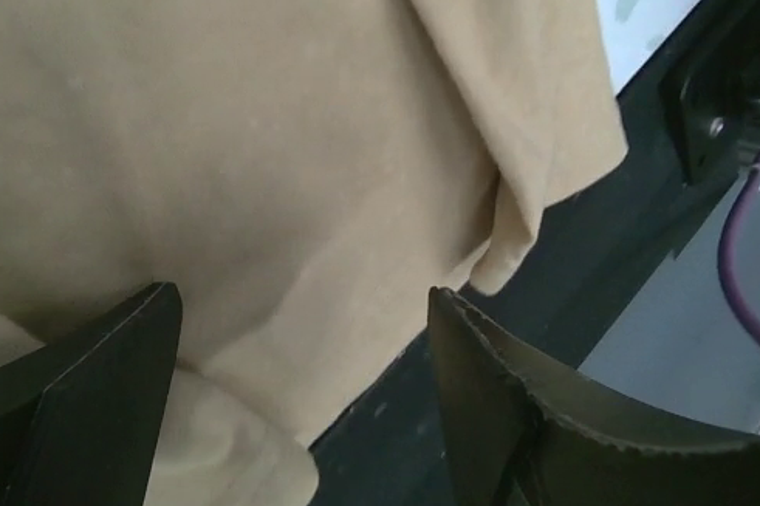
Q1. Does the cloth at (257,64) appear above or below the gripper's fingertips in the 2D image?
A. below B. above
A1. B

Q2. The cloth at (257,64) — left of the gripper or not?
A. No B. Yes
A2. B

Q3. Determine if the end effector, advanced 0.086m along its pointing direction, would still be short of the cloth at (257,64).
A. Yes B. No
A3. B

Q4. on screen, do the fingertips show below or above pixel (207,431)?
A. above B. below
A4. A

